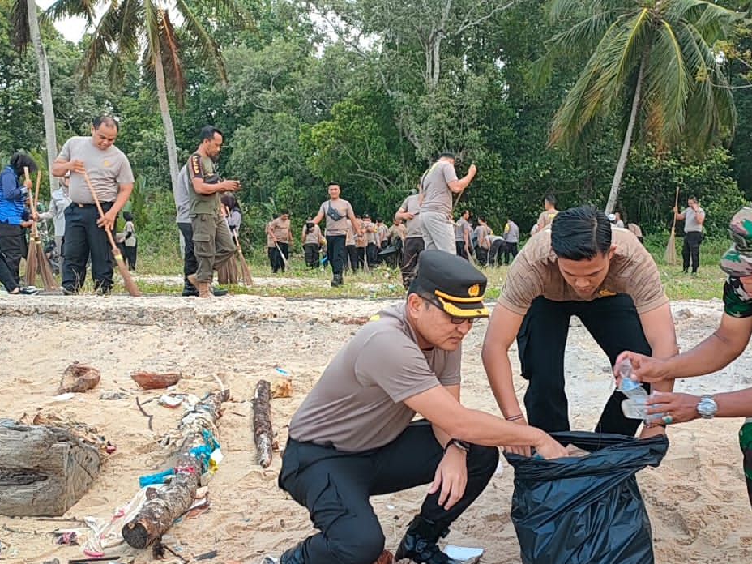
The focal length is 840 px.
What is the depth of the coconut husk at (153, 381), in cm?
598.8
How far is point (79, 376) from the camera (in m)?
5.89
